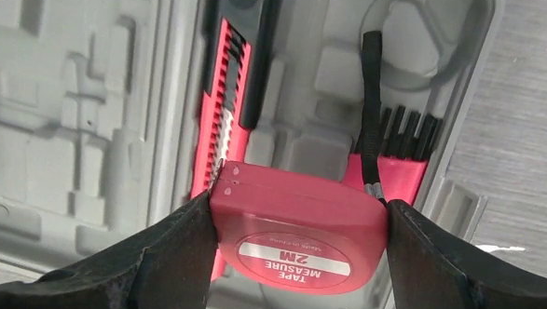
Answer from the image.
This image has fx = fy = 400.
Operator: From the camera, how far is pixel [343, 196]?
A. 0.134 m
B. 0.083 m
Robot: A.
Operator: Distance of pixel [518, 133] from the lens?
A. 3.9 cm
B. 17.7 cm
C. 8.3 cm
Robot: B.
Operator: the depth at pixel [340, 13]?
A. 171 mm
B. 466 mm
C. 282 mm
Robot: A.
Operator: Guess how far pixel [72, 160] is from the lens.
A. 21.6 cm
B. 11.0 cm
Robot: A.
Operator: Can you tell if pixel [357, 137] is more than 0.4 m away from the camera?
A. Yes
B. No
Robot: B.
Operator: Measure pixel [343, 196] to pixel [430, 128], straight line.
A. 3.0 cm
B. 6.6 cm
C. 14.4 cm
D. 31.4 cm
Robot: B.
